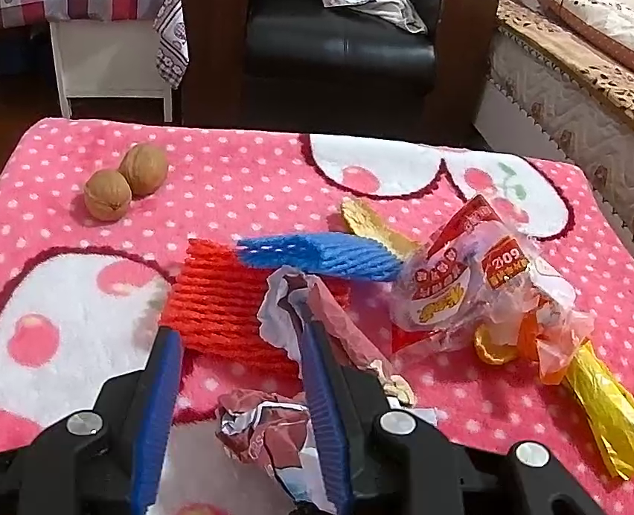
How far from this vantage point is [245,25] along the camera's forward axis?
1.10 m

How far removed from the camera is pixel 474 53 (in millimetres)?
1196

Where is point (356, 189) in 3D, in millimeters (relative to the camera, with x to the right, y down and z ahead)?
(30, -51, 347)

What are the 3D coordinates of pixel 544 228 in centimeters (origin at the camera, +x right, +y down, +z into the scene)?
(19.4, -2.1, 35.3)

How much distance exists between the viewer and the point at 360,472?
73 mm

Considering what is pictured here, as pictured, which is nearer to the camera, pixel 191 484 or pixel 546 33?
pixel 191 484

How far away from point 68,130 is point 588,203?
0.47m

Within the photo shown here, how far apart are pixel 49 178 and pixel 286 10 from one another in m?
1.12

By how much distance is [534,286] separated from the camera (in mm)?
218

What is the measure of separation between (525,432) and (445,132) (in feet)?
4.19

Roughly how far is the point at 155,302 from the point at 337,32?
1.13m

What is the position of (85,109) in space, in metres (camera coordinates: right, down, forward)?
(-0.753, -0.488, 1.315)

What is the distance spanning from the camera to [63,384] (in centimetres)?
19.2

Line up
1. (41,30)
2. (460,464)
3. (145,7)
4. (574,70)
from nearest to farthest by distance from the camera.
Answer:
(460,464) < (574,70) < (145,7) < (41,30)

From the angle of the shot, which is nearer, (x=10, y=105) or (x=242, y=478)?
(x=242, y=478)

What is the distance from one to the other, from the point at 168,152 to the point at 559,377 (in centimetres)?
31.0

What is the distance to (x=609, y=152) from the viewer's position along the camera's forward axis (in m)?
0.80

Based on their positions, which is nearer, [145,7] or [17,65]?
[145,7]

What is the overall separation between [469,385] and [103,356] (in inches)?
7.60

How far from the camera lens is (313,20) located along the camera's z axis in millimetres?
1163

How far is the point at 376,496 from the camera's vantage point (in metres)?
0.07

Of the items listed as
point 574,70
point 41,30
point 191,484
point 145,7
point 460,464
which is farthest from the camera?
point 41,30

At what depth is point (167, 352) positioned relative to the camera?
0.10m
